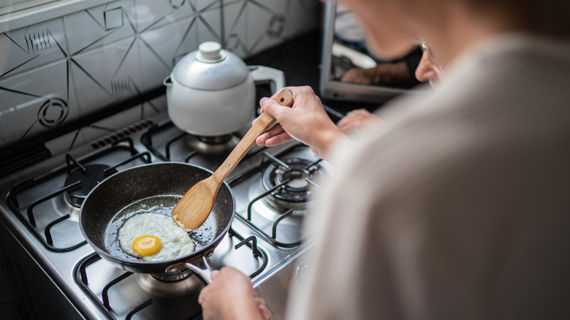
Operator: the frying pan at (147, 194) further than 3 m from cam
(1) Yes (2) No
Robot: 2
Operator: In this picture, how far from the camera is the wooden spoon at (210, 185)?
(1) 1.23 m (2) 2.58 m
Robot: 1
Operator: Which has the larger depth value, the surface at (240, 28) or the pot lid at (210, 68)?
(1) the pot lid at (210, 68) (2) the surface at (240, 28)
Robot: 2
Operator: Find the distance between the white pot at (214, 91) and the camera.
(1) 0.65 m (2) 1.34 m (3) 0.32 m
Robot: 2
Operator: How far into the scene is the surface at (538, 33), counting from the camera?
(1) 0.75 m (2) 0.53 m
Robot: 1
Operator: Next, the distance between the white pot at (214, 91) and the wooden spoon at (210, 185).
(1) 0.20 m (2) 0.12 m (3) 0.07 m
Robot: 1
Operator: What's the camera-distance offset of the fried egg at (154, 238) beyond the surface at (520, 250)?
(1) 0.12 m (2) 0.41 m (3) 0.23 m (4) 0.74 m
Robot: 2
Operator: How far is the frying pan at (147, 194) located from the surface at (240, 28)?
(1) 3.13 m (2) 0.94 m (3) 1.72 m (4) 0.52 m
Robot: 4
